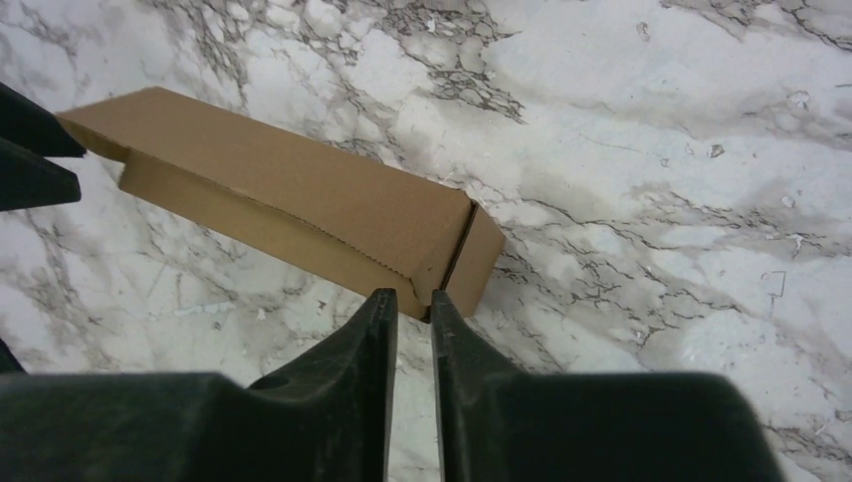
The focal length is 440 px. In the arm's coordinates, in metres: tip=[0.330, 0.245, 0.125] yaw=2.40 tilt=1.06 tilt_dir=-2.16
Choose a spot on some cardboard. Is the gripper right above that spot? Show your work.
Cardboard: pixel (368, 225)
Going straight down, the gripper lands at: (413, 299)
Error right in the image ≈ -0.014 m
Error up in the image ≈ 0.025 m
Image right, in the arm's axes = (cos(yaw), sin(yaw)) = (cos(2.40), sin(2.40)) = (-0.737, 0.675)
Image up, in the arm's axes = (-sin(yaw), cos(yaw)) = (-0.675, -0.737)
Move = error right × image right + error up × image up = -0.014 × (-0.737, 0.675) + 0.025 × (-0.675, -0.737) = (-0.007, -0.028) m
Target = tip + move = (0.330, 0.245) + (-0.007, -0.028) = (0.323, 0.217) m
Distance to move = √((-0.007)² + (-0.028)²) = 0.029 m
Lined up (within 0.02 m)? 0.029 ≥ 0.02, so no
